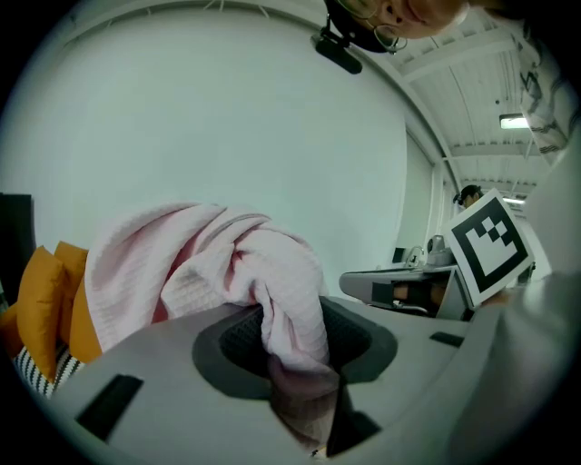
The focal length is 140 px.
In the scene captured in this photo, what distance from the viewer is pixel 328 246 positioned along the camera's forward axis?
2.679ft

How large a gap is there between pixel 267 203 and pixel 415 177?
2137 mm

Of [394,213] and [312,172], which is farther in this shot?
[394,213]

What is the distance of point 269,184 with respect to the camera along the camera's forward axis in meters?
0.630

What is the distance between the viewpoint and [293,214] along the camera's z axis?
70.0 centimetres

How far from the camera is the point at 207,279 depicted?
83 mm

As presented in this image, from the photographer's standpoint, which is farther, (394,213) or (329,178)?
(394,213)

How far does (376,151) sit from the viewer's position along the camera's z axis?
2.828 ft

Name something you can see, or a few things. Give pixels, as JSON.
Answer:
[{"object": "pink waffle fabric", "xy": [200, 264]}]

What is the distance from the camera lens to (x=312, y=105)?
2.080 feet

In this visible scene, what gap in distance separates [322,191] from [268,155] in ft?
1.137

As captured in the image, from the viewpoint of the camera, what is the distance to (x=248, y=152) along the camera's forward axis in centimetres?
56.8

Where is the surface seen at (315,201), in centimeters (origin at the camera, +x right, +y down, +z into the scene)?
(12.8, -16.5, 73.5)

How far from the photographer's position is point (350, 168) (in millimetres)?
794

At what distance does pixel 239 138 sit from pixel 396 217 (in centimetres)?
134.8

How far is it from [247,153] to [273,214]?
0.319 metres

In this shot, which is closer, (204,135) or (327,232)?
(204,135)

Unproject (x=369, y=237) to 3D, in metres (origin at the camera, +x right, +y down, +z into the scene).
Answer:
(0.582, 0.048, 0.958)
